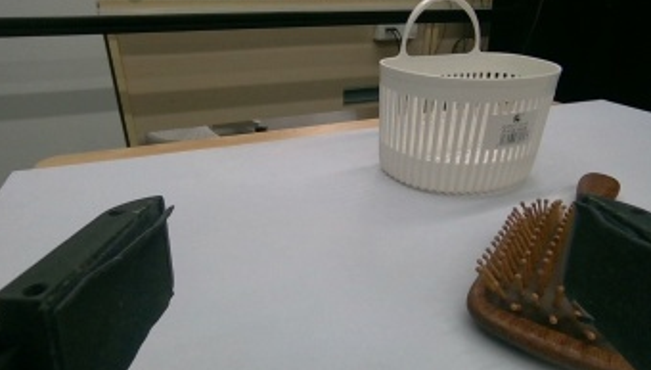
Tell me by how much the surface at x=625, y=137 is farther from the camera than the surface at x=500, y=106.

7.4 inches.

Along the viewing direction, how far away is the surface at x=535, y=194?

14.3 inches.

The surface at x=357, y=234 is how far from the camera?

11.8 inches.

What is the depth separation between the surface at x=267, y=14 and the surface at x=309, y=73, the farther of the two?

17.5 inches.

